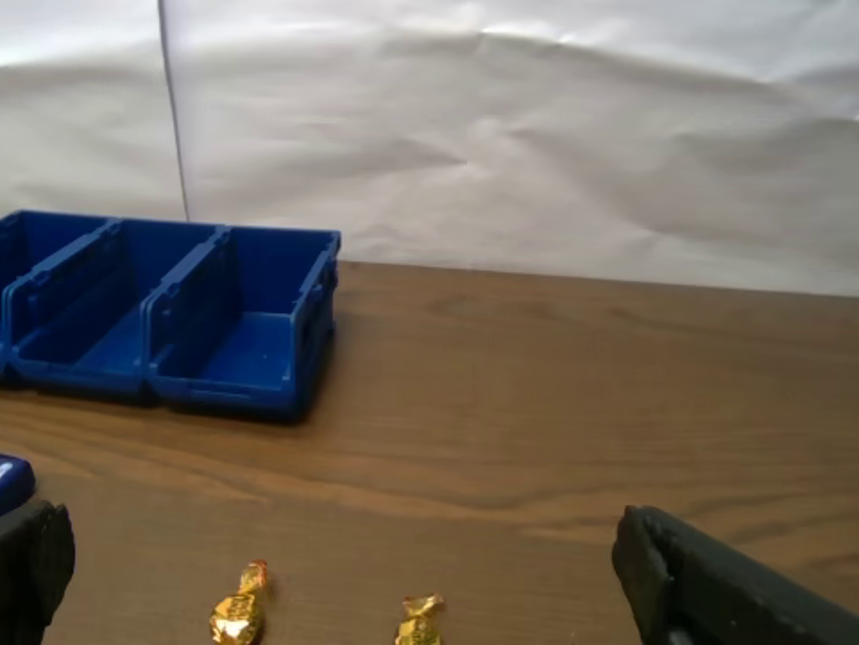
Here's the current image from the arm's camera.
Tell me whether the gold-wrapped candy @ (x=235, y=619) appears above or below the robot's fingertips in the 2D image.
Below
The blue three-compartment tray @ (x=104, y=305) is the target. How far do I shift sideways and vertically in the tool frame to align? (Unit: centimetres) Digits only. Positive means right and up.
[-20.4, -13.4]
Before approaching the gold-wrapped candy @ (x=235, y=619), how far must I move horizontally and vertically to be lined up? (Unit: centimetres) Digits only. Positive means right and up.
[-5.3, -16.3]
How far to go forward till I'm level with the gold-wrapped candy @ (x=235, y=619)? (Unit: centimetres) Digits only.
9.3
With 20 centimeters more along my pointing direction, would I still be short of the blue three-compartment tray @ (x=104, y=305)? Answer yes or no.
Yes
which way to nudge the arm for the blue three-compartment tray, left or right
left
